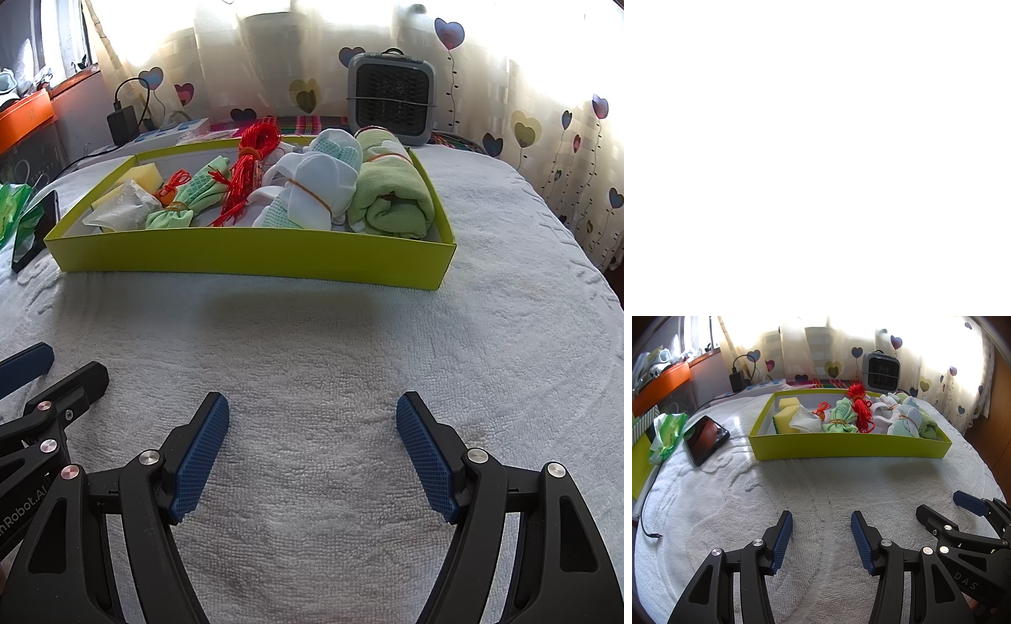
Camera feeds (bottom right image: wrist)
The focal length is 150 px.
* **the green banded cloth near 840,418 z-depth:** 18.2 centimeters
* **camera-to-black phone near 705,438 distance:** 18.3 centimeters
* **the white cloth near 804,423 depth estimate:** 15.6 centimeters
* **farther-by the red tassel near 860,408 vs the white towel-covered table near 797,495:** 5.4 centimeters
* **pixel 934,445 depth from viewpoint:** 15.1 centimeters
* **estimated depth of the yellow-green box near 845,449:** 15.4 centimeters
* **the charger near 737,379 depth value:** 31.1 centimeters
* **the small orange tassel near 822,410 camera distance:** 19.7 centimeters
